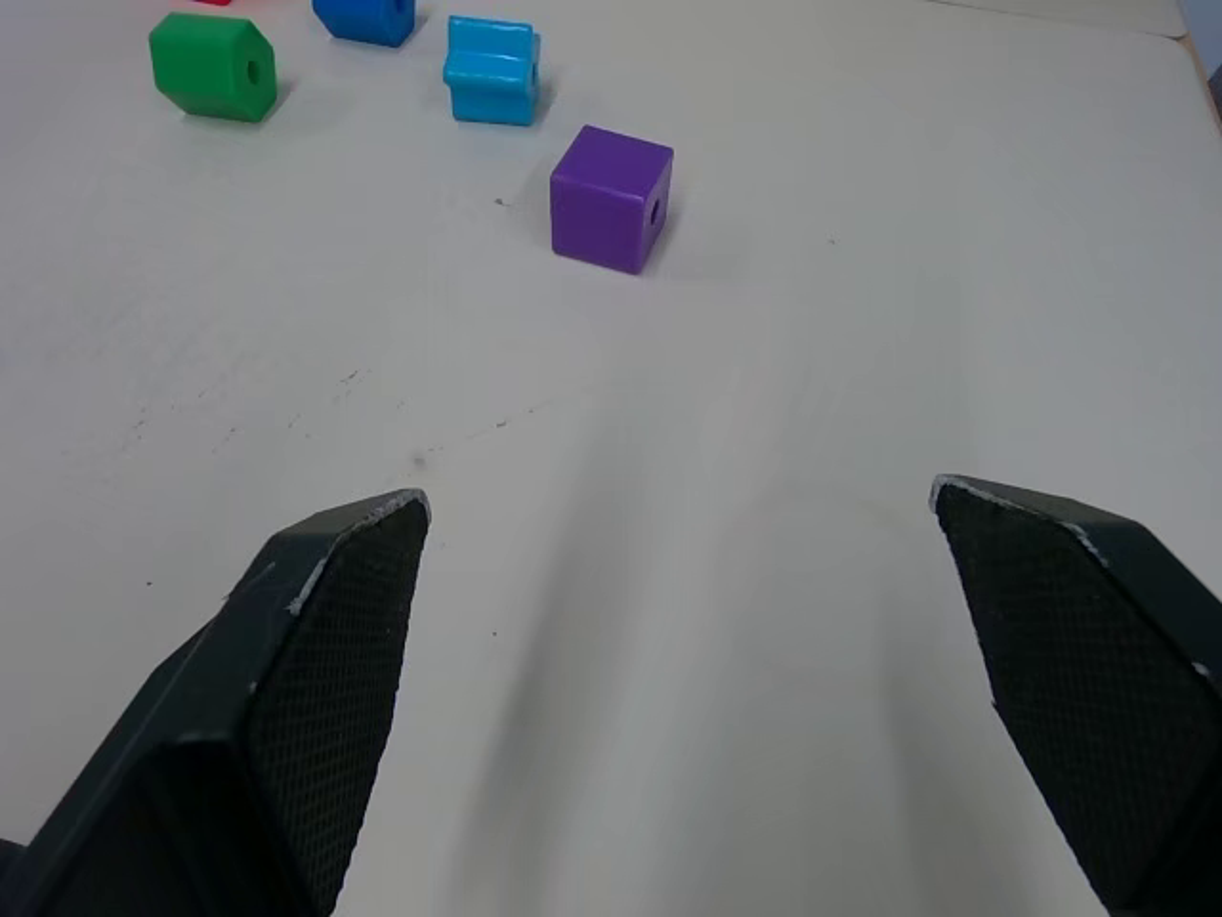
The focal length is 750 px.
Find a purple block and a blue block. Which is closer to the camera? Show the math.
Purple block: pixel (613, 176), depth ≈ 21.6 cm
Blue block: pixel (489, 71), depth ≈ 25.9 cm
Comparison: 21.6 < 25.9
Answer: purple block
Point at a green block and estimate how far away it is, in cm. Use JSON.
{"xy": [214, 62], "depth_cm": 25.1}
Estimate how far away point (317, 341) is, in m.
0.210
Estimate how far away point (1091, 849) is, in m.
0.072
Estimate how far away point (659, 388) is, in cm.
20.9
